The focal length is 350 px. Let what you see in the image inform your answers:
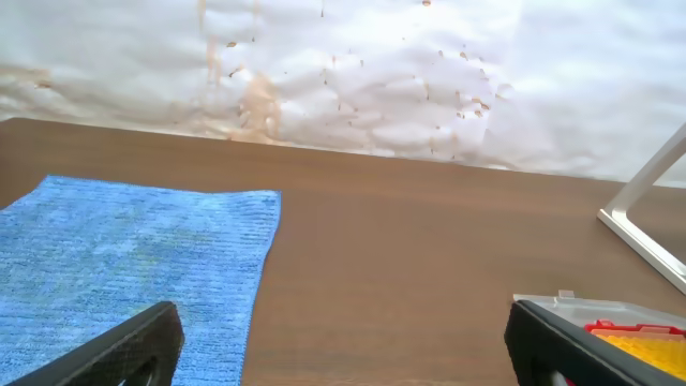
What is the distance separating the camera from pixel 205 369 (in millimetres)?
254

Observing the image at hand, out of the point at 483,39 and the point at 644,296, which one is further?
the point at 483,39

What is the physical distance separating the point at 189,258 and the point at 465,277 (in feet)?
0.947

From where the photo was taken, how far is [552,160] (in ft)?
2.066

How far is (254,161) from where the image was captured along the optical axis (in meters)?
0.551

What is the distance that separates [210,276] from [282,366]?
0.383ft

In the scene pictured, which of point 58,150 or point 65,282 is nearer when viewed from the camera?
point 65,282

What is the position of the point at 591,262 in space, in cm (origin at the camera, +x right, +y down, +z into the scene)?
(31.0, 8.2, 41.7)

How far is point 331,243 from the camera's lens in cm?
39.5

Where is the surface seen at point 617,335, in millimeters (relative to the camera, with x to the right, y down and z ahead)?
(246, 122, 300)

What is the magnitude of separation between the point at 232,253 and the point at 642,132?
71.3 centimetres

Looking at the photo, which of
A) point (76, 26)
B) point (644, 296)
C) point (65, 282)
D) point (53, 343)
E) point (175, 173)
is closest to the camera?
point (53, 343)

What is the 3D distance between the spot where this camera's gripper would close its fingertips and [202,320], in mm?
232

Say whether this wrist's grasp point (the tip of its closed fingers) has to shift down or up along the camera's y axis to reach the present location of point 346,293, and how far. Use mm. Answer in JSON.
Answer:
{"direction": "down", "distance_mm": 59}

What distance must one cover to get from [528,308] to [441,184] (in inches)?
18.96

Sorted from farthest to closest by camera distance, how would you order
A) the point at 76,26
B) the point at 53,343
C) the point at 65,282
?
the point at 76,26 > the point at 65,282 > the point at 53,343

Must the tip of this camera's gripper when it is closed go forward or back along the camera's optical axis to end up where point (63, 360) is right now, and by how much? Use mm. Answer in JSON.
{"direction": "back", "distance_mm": 29}

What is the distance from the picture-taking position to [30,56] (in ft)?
1.813

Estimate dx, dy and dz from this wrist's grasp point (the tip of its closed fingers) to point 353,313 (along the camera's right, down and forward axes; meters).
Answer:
(0.016, 0.072, 0.218)

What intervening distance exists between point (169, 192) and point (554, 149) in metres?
0.637

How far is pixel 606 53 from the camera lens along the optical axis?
1.793 ft

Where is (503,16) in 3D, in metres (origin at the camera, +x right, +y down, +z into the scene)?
(0.254, -0.270, 0.523)

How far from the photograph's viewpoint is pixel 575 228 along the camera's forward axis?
18.91 inches

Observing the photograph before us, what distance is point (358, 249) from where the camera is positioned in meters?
0.393

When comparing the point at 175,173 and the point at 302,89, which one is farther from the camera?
the point at 302,89

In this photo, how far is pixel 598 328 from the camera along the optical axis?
30.8 cm

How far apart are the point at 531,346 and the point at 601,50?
654 millimetres
